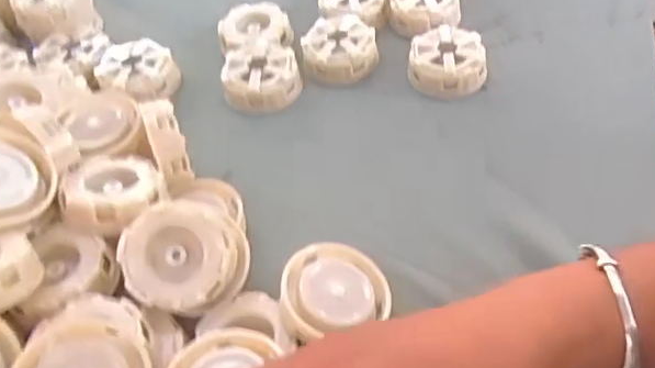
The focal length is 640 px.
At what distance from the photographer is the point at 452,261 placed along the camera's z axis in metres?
0.406

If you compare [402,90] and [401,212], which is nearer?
[401,212]

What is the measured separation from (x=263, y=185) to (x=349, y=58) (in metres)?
0.130

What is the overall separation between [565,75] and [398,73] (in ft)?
0.451

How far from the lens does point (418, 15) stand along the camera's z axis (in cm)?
53.6

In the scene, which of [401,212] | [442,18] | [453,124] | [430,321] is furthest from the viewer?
[442,18]

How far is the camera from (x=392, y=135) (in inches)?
18.92

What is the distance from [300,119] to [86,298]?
0.202 m

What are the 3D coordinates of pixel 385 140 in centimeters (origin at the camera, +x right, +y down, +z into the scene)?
(4.4, -3.3, 47.7)

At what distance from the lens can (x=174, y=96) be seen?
21.21 inches

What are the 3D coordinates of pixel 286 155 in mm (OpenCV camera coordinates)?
(-28, -20, 467)

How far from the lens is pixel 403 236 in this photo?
42.2 cm

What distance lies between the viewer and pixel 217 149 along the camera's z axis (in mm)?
479

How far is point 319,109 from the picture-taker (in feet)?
1.641

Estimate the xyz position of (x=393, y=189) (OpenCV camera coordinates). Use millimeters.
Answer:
(46, 4, 446)

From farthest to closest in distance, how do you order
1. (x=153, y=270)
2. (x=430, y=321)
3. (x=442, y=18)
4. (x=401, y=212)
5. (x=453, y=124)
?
(x=442, y=18)
(x=453, y=124)
(x=401, y=212)
(x=153, y=270)
(x=430, y=321)

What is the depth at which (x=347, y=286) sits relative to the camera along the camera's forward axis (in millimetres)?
367

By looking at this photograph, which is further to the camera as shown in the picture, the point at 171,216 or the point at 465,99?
the point at 465,99

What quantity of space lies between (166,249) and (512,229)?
0.218 metres

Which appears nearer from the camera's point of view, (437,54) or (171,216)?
(171,216)

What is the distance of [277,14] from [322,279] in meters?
0.278

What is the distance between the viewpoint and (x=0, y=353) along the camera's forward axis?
33.0 cm

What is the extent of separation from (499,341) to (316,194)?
23.0 cm
